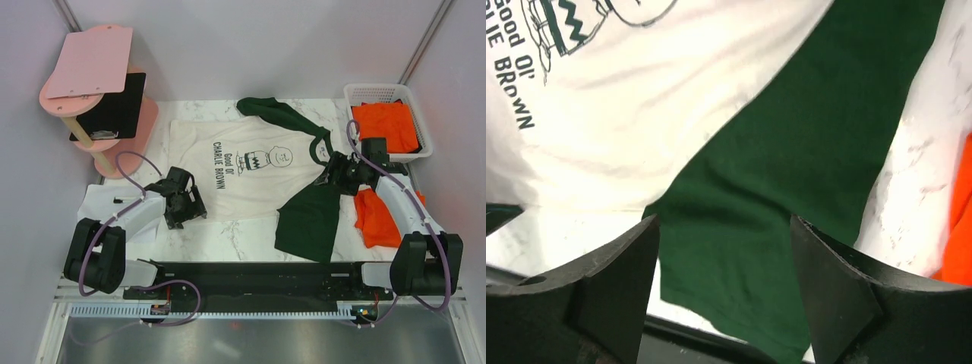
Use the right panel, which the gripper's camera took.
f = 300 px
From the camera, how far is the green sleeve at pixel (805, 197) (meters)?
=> Approx. 0.253 m.
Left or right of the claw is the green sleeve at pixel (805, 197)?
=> Right.
